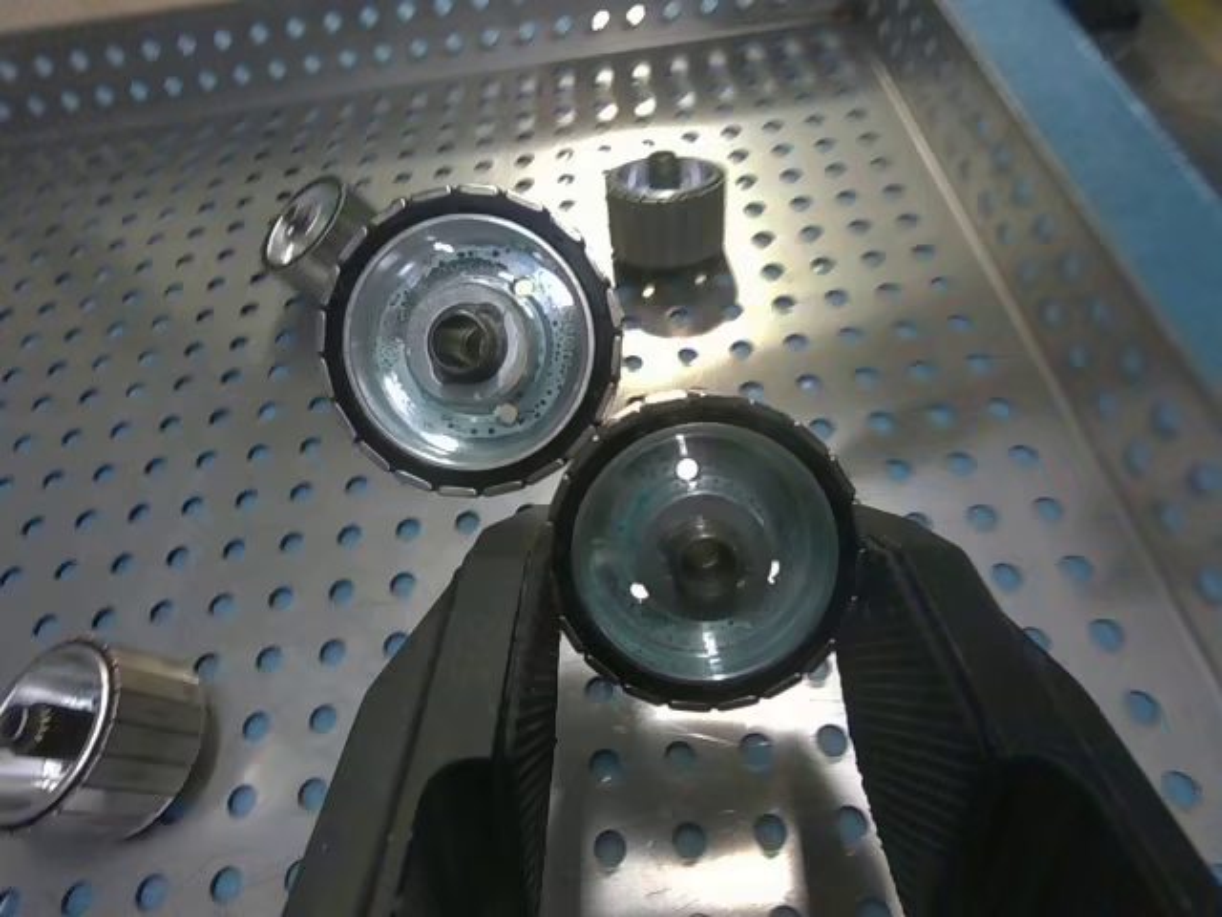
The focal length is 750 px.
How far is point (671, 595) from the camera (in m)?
0.09
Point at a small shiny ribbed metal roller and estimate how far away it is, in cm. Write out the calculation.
Pixel: (663, 195)
Edge pixels: (665, 151), (665, 268)
Size in the image = 268 − 151 = 117 px
Actual size ≈ 3.2 cm
Distance = focal length × actual size / size in the image = 750 × 3.2 / 117 = 20.5 cm
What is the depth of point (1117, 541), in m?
0.16
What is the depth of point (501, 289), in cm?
9.6
